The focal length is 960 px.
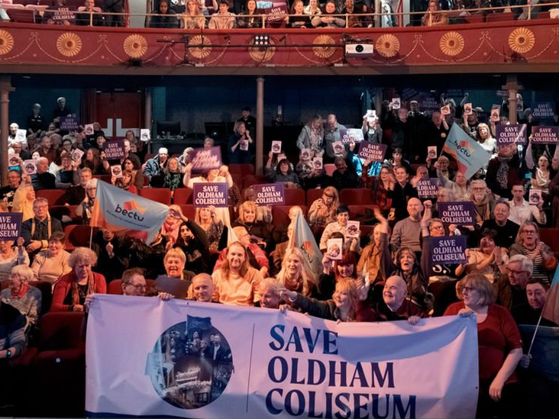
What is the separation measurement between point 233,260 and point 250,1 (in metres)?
11.1

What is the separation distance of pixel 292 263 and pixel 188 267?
1.97m

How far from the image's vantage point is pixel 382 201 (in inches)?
531

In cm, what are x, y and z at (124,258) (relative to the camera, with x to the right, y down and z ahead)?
(-170, 54, 1052)

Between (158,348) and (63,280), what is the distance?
1.77 m

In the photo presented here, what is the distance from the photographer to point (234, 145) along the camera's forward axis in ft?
59.6

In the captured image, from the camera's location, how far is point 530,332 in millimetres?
7629

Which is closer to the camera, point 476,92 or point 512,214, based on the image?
point 512,214

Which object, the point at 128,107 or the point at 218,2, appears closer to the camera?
the point at 218,2

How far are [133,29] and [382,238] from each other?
986cm

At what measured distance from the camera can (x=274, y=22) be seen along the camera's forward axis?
62.3 ft

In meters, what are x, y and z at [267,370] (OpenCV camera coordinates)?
(-0.09, 1.23, 7.33)

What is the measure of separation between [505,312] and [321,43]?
1152cm

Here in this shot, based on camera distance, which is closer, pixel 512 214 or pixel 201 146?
pixel 512 214

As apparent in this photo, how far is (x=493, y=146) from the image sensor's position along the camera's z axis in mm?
16130

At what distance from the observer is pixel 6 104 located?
1775cm

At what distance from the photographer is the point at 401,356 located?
7.29 m

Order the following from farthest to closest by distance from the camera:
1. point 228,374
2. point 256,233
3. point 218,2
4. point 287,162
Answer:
point 218,2, point 287,162, point 256,233, point 228,374

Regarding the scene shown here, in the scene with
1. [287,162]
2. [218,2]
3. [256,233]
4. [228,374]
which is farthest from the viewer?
[218,2]

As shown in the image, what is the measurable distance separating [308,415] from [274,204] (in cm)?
550

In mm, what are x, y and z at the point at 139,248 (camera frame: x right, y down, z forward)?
(-1547, 430, 10590)

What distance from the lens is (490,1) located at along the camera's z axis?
1864 centimetres

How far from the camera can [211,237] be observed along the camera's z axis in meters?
11.6
